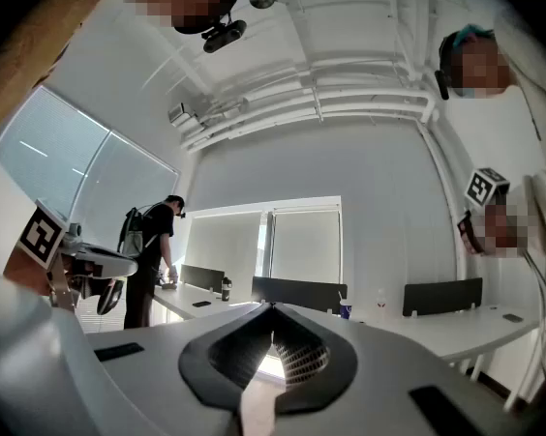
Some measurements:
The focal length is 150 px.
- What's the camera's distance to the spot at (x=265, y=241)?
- About 160.0 cm.
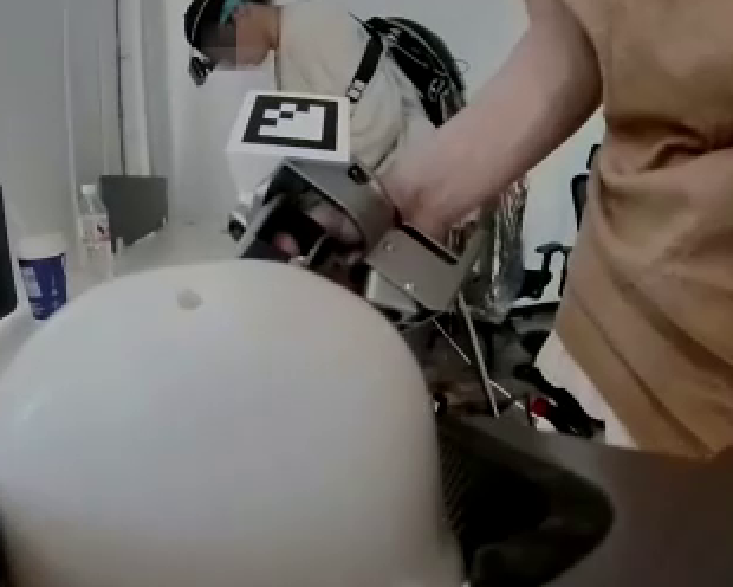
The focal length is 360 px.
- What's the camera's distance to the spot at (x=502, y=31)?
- About 193.1 cm.
